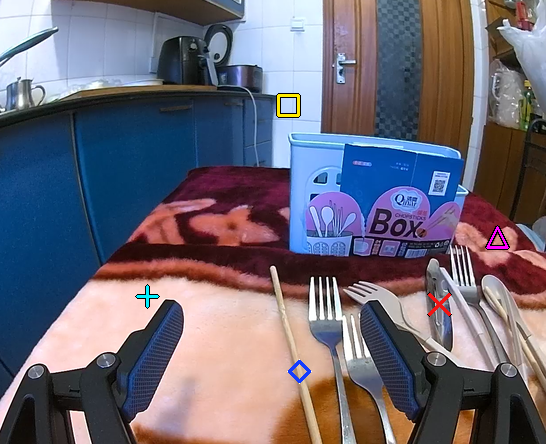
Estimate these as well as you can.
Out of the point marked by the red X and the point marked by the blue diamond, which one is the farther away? The point marked by the red X.
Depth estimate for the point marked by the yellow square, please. 150 centimetres.
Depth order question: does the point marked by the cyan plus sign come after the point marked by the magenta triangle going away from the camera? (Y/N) N.
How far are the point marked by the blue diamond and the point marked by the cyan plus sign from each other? 13 centimetres.
